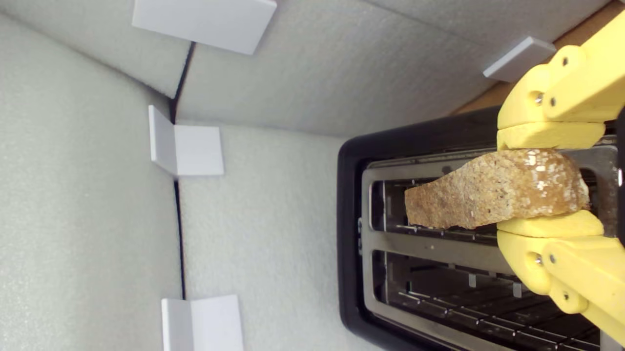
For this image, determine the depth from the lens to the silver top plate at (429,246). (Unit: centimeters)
Roughly 33.2 centimeters.

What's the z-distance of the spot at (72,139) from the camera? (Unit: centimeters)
About 33.8 centimeters.

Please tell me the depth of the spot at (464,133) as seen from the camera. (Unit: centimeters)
Roughly 31.3 centimeters from the viewpoint.

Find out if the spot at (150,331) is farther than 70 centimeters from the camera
No.

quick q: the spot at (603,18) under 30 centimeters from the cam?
No.

